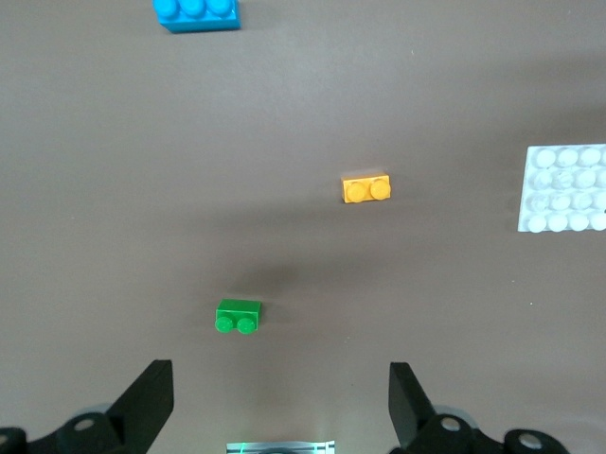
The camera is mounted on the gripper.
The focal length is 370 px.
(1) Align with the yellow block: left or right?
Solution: It's right for the yellow block.
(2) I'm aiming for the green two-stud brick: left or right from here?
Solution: The answer is left.
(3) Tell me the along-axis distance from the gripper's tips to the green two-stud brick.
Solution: 0.379 m ahead.
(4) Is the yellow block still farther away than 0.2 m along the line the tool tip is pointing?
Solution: yes
